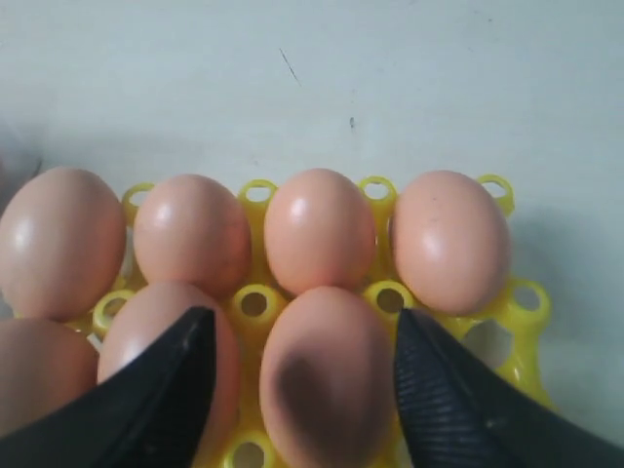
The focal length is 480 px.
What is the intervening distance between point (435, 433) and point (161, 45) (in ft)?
0.892

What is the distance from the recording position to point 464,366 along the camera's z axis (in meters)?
0.089

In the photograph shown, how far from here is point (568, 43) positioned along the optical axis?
0.285 meters

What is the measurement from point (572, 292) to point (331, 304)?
0.430 feet

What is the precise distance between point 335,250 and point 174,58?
0.191 meters

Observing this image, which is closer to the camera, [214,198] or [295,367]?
[295,367]

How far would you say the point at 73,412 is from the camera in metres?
0.071

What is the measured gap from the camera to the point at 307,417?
0.418ft

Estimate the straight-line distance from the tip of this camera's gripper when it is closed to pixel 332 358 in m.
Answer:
0.017

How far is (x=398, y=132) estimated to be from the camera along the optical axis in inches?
10.19

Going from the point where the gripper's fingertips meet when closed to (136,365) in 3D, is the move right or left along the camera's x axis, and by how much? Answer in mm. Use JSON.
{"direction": "left", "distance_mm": 31}

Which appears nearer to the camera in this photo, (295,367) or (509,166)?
(295,367)

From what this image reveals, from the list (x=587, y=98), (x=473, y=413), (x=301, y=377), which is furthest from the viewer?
(x=587, y=98)

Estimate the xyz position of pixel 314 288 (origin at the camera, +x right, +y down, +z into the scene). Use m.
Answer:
(0.001, 0.024, 0.157)

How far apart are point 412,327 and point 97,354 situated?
10.7 centimetres

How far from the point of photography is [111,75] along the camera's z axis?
0.282m

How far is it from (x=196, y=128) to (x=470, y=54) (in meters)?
0.164

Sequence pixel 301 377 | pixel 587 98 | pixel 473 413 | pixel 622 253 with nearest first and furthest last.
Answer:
pixel 473 413, pixel 301 377, pixel 622 253, pixel 587 98

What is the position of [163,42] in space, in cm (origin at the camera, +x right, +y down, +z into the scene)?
(-8.9, -10.4, 29.4)

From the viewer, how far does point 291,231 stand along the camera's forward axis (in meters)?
0.158

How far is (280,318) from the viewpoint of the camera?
0.149m

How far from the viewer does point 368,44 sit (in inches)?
11.38

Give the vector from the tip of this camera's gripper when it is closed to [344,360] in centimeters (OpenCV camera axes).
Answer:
(1.0, 0.9, 1.3)

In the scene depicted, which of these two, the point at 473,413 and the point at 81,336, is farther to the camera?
the point at 81,336

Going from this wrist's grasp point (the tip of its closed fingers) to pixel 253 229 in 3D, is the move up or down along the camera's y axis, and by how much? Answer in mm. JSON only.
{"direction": "up", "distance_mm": 26}

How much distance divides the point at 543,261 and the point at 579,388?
5.5 cm

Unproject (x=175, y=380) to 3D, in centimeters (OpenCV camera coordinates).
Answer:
(-2.4, 3.0, 8.7)
